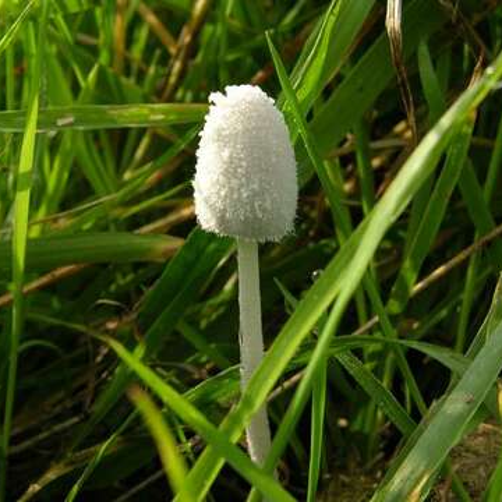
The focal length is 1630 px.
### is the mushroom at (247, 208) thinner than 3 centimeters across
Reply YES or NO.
YES.

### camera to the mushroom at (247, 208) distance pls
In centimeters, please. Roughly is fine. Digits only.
27

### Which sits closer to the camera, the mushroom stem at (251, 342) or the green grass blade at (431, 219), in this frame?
mushroom stem

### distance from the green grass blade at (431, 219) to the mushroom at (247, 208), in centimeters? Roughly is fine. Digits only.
9

